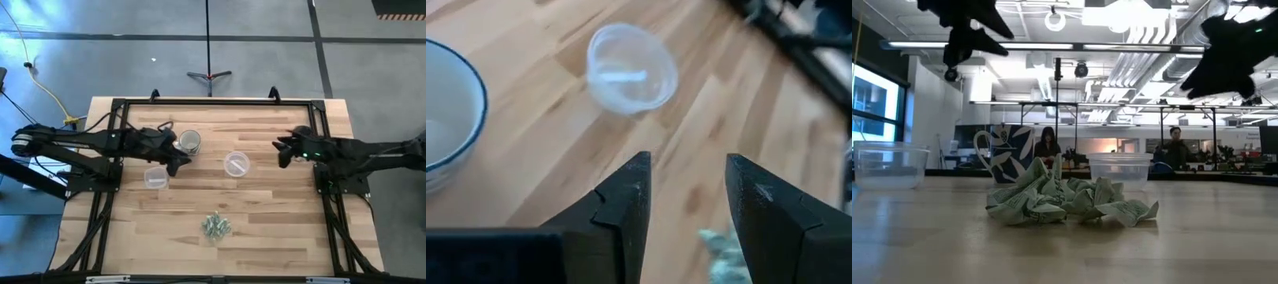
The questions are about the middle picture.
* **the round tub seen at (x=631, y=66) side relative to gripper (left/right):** Left.
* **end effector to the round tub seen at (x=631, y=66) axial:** 305 millimeters.
